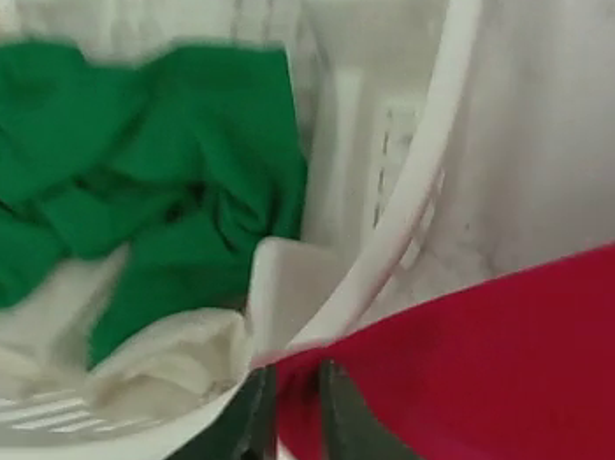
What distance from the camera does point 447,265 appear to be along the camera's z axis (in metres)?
0.391

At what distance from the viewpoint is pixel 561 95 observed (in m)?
0.395

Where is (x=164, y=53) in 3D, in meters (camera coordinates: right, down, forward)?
(-0.078, -0.095, 0.385)

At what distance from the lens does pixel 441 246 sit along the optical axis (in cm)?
39.5

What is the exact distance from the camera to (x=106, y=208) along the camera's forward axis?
0.357 m

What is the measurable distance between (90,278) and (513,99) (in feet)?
0.842

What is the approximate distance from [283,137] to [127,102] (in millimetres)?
91

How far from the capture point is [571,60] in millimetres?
398

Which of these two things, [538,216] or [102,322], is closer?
[102,322]

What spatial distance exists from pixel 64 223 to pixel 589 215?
28.1cm

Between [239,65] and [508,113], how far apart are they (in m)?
0.157

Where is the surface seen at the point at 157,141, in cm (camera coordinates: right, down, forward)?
(-7.7, -4.5, 35.5)

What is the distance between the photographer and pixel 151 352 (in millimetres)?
304

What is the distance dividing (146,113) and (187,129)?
2.8cm

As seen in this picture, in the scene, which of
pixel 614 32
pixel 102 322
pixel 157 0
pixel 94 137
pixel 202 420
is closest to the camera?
pixel 202 420

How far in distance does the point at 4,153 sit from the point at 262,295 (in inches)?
7.29

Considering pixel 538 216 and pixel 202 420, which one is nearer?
pixel 202 420

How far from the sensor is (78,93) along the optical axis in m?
0.381

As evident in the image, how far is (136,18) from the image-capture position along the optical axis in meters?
0.460

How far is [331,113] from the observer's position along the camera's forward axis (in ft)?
1.277

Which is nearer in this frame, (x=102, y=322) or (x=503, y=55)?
(x=102, y=322)

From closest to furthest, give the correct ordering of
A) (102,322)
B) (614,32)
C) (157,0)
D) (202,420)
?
(202,420)
(102,322)
(614,32)
(157,0)

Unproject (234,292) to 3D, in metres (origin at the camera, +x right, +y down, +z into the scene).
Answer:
(-0.035, 0.030, 0.327)
